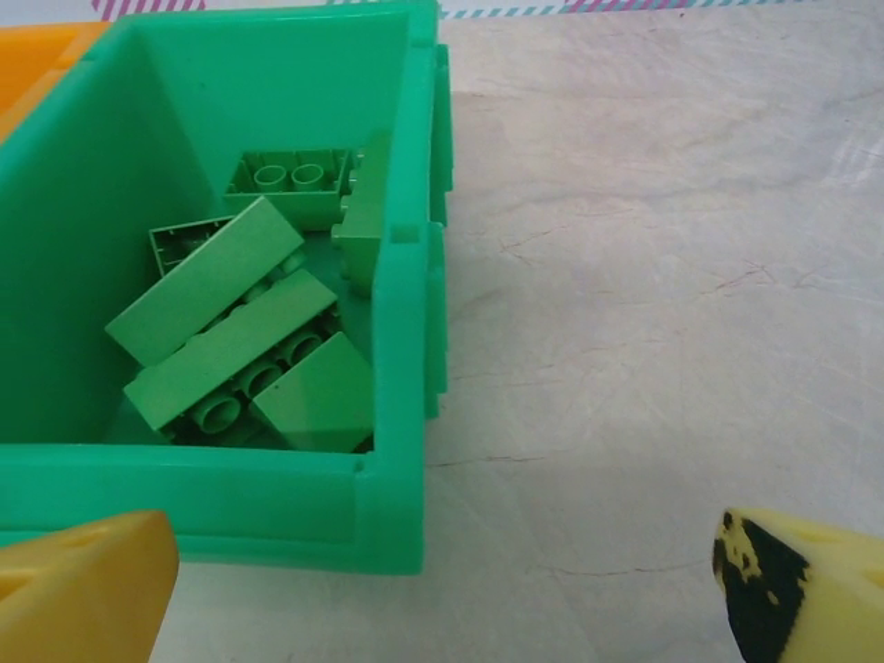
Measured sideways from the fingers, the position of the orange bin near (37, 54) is 6 inches left.
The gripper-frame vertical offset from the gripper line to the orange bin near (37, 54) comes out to 3 inches up.
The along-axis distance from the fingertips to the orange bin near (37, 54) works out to 6 inches.
